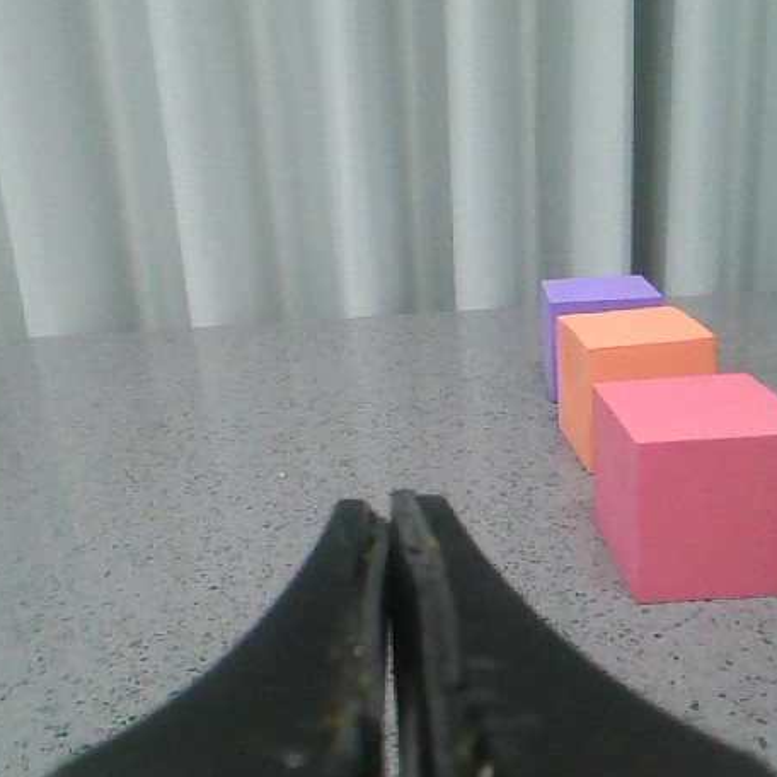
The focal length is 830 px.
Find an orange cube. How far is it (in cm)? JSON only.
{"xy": [655, 341], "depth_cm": 37.4}
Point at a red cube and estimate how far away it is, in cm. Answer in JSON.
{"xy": [709, 460], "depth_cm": 27.6}
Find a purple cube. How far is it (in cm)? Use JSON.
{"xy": [564, 297], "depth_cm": 47.4}
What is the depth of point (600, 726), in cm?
6.5
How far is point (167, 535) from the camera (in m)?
0.364
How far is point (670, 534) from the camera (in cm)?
28.4
